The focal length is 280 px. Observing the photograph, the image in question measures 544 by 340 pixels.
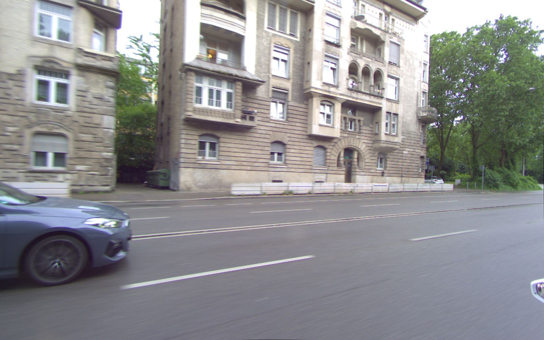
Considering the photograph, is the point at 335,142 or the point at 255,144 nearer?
the point at 255,144

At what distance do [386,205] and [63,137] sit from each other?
17.4 meters

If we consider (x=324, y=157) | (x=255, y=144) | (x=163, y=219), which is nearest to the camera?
(x=163, y=219)

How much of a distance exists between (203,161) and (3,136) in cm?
1017

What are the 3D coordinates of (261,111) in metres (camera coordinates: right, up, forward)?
(-0.96, 4.45, 21.30)

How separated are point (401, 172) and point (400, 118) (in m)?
5.54

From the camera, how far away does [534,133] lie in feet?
148

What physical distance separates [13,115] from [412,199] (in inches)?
874

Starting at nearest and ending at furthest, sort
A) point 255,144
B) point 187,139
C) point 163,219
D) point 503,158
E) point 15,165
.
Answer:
point 163,219, point 15,165, point 187,139, point 255,144, point 503,158

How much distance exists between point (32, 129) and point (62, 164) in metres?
2.15

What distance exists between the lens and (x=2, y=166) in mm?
13982

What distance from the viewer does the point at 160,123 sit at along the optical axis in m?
26.1

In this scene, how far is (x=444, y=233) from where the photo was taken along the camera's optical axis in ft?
23.0

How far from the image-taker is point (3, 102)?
13.9 meters

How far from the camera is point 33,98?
14716 millimetres

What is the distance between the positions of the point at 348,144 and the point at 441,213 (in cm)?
1587

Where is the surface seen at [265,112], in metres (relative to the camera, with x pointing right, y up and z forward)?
(-0.69, 4.39, 21.41)

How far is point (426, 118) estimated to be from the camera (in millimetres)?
32193

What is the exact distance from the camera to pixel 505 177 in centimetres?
4334

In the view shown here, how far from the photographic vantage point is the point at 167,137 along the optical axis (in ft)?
76.3

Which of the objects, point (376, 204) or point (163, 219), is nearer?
point (163, 219)

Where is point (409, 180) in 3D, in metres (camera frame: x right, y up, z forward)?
(14.89, -0.90, 30.73)

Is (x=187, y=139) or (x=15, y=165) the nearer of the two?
(x=15, y=165)
